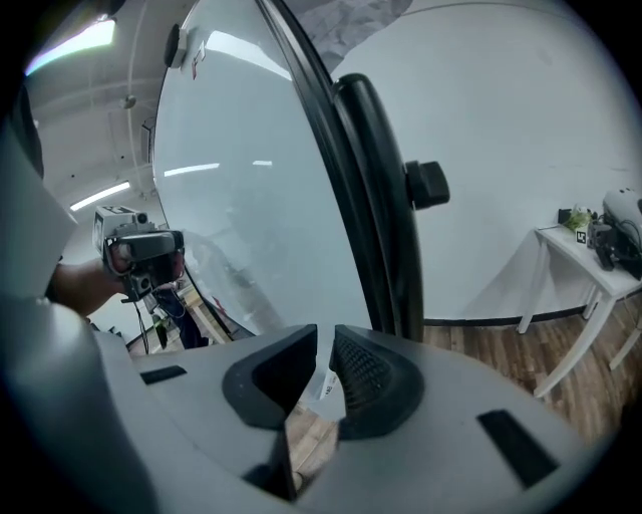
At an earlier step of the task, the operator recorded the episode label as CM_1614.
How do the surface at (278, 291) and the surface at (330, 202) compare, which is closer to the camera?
The surface at (330, 202)

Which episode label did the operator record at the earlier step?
CM_1614

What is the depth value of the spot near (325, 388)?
About 14.6 centimetres

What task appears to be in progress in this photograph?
Apparently reaching for a black handle

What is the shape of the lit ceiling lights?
The lit ceiling lights are long and narrow strips.

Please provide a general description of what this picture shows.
A wide-angle view over a gripper with dark fingers shows a glossy pale panel with a black edge and handle, a hand holding a device on the left, and a white table with items on the right.

